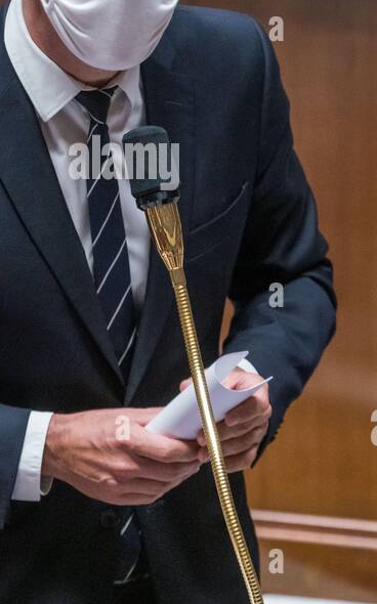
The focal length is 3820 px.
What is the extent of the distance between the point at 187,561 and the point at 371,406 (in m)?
3.10

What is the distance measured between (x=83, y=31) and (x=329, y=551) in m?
3.88

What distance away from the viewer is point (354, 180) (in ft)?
24.6

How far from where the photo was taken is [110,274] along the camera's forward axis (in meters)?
4.46

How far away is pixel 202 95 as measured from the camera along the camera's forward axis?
4613mm

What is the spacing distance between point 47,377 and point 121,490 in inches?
12.0

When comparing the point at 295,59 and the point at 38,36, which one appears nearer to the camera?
the point at 38,36

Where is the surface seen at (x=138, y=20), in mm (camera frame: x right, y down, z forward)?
(-56, -315, 4275)

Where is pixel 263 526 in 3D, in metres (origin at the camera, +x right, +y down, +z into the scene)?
(0.16, 0.47, 7.99)

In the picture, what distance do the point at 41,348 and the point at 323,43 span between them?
3.04 metres

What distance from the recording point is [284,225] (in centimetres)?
485

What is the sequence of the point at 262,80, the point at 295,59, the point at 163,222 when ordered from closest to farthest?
the point at 163,222 < the point at 262,80 < the point at 295,59

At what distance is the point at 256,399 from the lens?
4228mm

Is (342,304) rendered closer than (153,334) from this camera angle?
No

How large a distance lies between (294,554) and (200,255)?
11.5 feet

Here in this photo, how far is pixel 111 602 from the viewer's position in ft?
15.3

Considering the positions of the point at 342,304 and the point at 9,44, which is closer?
the point at 9,44

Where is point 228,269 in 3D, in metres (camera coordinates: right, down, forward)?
(0.05, -0.04, 4.66)

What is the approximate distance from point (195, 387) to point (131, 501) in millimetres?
476

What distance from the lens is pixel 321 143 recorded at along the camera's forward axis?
7477 mm

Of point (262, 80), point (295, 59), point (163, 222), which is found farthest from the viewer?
point (295, 59)

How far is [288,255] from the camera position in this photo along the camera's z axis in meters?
4.86

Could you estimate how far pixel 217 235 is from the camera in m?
4.57
